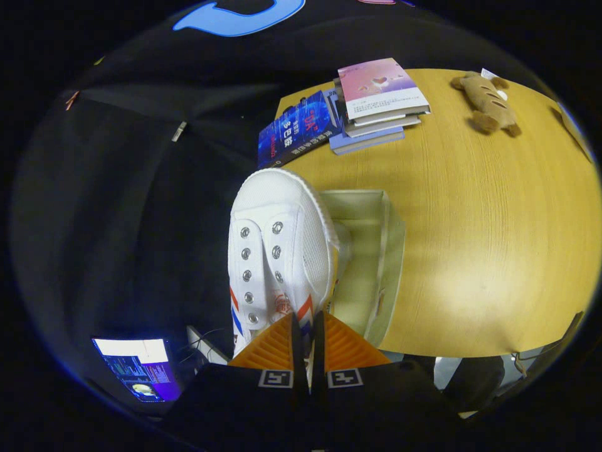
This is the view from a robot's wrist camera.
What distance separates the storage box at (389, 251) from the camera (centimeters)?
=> Roughly 21.8 cm from the viewpoint.
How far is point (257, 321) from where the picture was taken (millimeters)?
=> About 124 mm from the camera.
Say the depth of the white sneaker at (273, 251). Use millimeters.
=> 129 mm, roughly.
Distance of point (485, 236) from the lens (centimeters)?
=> 24.1 cm.
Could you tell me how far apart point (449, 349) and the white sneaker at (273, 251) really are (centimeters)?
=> roughly 37.7 cm
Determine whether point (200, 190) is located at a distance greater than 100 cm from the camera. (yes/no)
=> No
